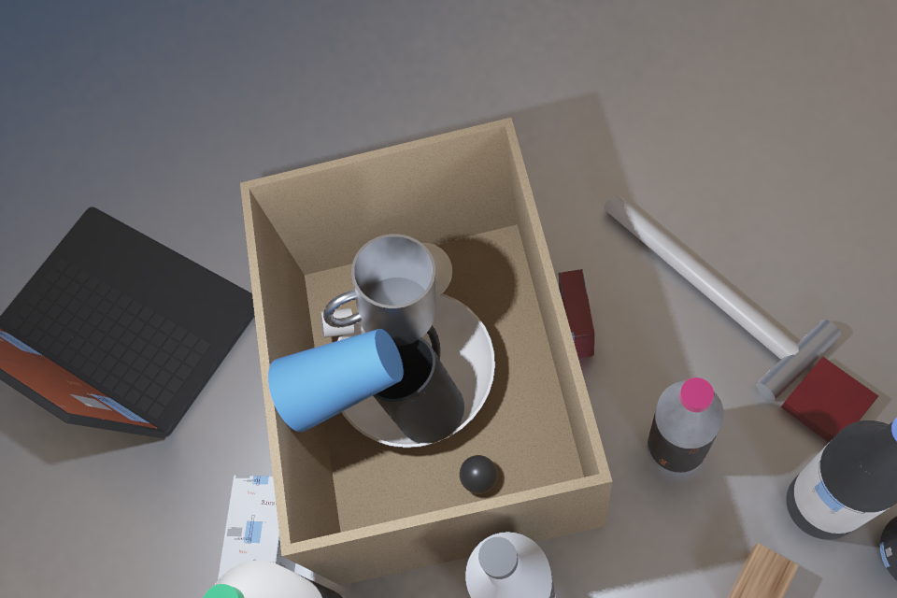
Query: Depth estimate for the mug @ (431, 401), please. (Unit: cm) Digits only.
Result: 93.2
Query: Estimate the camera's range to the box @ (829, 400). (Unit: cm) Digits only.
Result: 98.9
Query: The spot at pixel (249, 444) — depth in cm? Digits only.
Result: 107.9
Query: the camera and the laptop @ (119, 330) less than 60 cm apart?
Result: No
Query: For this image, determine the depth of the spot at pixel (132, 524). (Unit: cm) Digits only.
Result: 105.7
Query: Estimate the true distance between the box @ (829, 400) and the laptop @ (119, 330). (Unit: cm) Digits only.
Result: 86.0
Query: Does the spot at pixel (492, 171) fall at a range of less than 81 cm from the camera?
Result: No
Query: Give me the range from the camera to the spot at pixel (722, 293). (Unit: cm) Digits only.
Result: 105.2
